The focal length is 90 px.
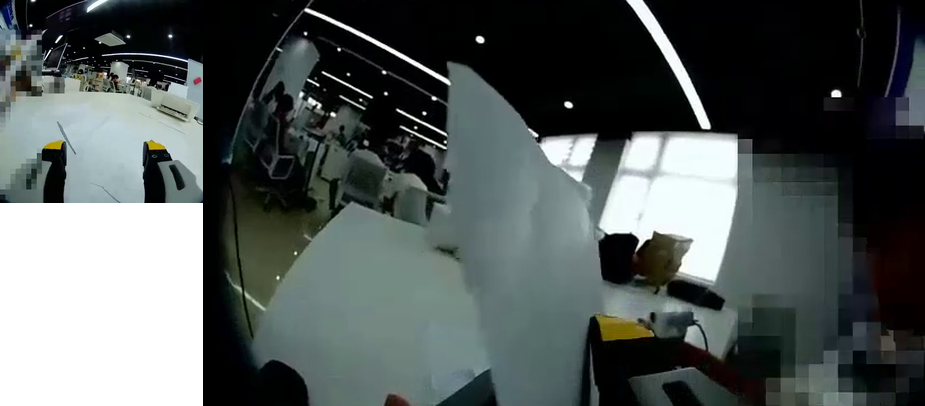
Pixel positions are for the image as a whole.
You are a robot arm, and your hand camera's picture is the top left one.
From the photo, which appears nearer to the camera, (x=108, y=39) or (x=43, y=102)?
(x=43, y=102)

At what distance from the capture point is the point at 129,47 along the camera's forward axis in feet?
11.911

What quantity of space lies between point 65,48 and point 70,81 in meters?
1.424

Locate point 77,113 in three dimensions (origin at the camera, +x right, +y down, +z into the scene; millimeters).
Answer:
(-80, 42, 289)

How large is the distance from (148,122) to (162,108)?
388 millimetres

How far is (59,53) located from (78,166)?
0.807 metres

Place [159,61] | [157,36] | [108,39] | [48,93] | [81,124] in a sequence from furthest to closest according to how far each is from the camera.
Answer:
[159,61]
[108,39]
[157,36]
[48,93]
[81,124]

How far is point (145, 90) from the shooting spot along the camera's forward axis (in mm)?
2267

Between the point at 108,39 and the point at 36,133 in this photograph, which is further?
the point at 108,39

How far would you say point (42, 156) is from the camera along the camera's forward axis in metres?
0.060

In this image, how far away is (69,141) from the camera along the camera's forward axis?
154 millimetres

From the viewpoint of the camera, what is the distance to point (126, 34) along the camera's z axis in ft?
8.406

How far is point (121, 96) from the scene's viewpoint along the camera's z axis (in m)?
0.817

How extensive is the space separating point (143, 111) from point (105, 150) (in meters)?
0.388

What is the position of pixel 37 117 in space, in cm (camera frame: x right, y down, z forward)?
(-18.4, 4.4, 20.6)

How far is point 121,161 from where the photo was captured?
0.127 meters

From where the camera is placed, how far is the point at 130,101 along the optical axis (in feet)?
2.200
